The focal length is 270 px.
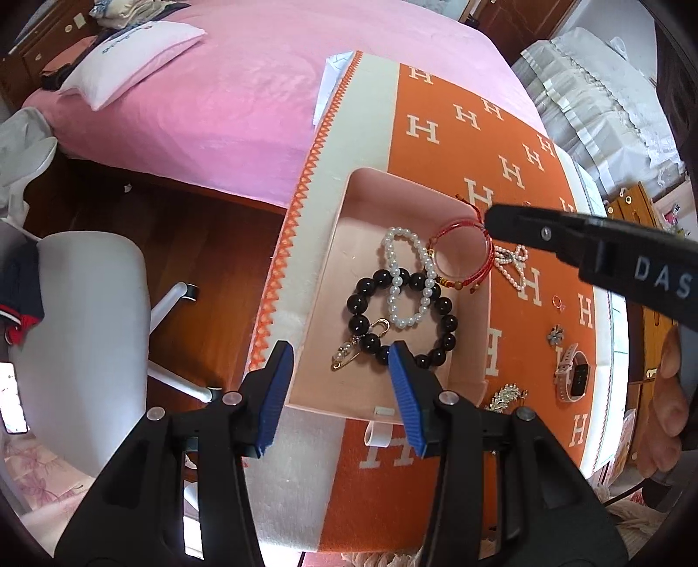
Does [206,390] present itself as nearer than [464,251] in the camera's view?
No

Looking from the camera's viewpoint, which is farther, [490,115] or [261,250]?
[261,250]

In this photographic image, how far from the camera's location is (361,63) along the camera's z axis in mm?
341

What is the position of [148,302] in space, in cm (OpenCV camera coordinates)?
(-33.8, 5.0, 37.7)

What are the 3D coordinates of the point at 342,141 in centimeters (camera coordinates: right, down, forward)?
(0.0, -14.3, 26.7)

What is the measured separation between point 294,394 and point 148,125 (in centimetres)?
67.3

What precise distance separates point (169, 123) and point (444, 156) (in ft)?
1.901

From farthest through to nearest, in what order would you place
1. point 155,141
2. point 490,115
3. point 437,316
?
point 155,141
point 490,115
point 437,316

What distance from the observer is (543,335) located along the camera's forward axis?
9.60 inches

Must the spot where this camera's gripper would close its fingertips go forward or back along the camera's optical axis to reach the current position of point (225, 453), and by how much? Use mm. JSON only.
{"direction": "back", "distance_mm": 78}

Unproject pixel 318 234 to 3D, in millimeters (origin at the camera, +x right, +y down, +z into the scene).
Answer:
(-21, -33, 223)

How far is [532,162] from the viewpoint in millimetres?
352

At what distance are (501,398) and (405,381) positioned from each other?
0.587 ft

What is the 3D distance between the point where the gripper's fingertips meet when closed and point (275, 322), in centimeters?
8.0

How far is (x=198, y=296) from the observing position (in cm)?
82.3

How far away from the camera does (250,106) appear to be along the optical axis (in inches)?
18.04

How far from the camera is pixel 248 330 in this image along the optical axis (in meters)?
0.827

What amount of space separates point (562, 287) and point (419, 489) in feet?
1.008

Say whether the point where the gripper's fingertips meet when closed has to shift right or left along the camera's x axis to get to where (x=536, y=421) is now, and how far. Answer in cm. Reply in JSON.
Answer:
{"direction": "right", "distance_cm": 6.0}

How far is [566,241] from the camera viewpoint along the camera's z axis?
0.080m

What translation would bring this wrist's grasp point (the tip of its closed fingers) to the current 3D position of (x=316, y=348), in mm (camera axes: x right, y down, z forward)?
(-20, 21, 64)

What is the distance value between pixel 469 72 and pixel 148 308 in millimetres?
1187

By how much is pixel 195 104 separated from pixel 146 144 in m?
0.198

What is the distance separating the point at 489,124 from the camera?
1.167 ft

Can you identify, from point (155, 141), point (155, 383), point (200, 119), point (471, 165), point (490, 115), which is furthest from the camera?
point (155, 383)

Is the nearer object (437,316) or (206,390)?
(437,316)

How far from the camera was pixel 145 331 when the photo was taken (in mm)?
354
